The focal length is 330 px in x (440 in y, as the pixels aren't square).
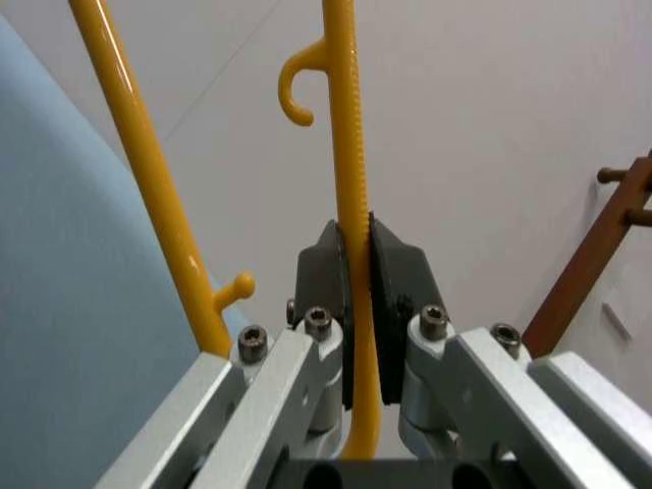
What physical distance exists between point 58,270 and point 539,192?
2.849 feet

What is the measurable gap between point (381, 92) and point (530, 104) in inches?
12.54

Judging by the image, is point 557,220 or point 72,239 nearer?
point 72,239

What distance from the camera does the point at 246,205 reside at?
1.971 feet

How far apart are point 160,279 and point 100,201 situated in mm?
131

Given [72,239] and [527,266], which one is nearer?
[72,239]

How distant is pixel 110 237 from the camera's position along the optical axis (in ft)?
1.621

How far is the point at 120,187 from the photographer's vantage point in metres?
0.530

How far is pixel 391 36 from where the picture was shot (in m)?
0.659

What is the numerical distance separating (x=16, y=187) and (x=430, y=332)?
61.8cm

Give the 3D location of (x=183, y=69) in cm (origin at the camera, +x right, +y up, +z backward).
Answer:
(-25.3, 24.2, -59.6)

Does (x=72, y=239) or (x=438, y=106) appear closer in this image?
(x=72, y=239)

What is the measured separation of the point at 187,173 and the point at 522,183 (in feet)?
2.178

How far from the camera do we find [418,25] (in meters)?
0.665

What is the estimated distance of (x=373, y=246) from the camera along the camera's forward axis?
12.0cm

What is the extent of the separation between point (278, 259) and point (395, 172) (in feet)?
0.848

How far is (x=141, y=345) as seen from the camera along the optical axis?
1.579 feet

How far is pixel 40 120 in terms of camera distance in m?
0.501

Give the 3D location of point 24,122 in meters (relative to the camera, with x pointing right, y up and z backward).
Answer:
(-0.449, 0.141, -0.492)

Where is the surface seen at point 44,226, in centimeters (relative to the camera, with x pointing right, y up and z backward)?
(-40.6, 2.2, -47.6)

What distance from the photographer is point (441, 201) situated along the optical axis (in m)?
0.653
